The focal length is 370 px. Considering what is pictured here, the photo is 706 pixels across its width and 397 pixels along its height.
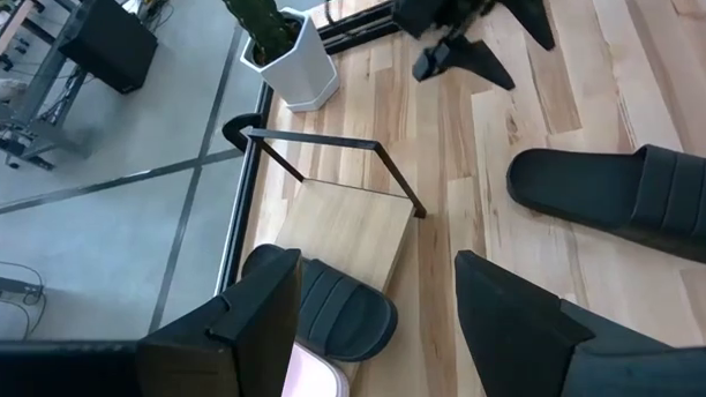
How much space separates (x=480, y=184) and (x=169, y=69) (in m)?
3.345

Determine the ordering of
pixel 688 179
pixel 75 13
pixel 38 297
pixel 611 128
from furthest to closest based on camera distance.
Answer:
pixel 75 13 > pixel 38 297 > pixel 611 128 > pixel 688 179

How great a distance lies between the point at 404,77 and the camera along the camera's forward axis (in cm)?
67.5

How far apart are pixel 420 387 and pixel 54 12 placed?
422.1 cm

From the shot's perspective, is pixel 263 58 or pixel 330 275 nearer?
pixel 330 275

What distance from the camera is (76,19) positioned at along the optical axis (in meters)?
2.950

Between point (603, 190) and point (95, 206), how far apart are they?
318.1cm

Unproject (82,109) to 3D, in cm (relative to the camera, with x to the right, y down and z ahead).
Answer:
(-264.5, -87.4, 360.4)

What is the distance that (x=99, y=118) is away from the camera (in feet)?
10.953

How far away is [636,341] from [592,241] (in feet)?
1.439

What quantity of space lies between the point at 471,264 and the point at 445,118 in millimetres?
536

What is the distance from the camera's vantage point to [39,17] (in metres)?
3.169

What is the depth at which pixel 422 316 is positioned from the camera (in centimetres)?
47.9

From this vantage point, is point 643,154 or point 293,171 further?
point 293,171

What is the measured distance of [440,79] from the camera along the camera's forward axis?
0.637 m

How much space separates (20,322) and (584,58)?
3280mm

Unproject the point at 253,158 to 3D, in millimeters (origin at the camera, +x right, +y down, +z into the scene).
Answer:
(-197, -78, 738)

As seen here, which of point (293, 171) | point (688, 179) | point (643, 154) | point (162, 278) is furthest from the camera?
point (162, 278)

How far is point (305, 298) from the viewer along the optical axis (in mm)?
437

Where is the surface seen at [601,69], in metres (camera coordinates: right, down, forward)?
(0.341, -0.177, 0.513)

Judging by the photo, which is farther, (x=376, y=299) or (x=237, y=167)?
(x=237, y=167)

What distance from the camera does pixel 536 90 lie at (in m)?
0.544

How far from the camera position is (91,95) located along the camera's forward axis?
3.648m
